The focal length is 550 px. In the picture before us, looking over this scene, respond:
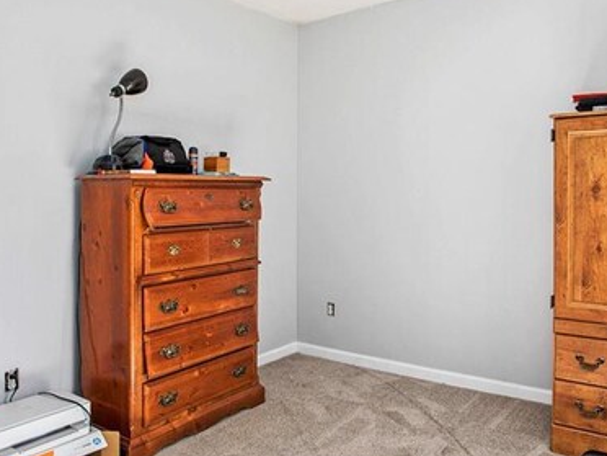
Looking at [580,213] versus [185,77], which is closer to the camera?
[580,213]

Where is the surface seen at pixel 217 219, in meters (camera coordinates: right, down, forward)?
(-0.44, -0.05, 2.94)

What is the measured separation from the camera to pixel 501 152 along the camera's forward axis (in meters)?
3.20

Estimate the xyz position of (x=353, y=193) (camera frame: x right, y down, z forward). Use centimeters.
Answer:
(36, -25, 392)

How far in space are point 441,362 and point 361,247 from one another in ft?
3.05

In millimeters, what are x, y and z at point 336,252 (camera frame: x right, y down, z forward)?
(250, 172, 4026)

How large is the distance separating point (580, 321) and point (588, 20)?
1.63m

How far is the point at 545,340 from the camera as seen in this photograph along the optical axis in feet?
10.1

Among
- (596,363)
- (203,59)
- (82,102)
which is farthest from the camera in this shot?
(203,59)

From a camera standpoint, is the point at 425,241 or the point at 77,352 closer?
the point at 77,352

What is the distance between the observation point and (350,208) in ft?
12.9

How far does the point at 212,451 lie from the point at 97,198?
1.32m

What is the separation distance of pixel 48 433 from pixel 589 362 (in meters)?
2.33

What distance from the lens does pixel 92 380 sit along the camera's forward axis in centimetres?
283

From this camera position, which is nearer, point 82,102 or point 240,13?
point 82,102

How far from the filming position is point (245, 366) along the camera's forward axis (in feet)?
10.3

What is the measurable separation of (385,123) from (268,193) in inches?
38.4

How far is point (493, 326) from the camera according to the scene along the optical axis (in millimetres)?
3301

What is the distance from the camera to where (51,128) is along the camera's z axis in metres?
2.78

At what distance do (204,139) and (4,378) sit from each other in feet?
5.49

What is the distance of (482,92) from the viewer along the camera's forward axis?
3.26 meters

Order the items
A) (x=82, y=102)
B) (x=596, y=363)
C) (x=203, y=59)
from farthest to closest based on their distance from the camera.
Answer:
(x=203, y=59) → (x=82, y=102) → (x=596, y=363)

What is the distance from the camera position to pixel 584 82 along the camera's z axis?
9.46 feet
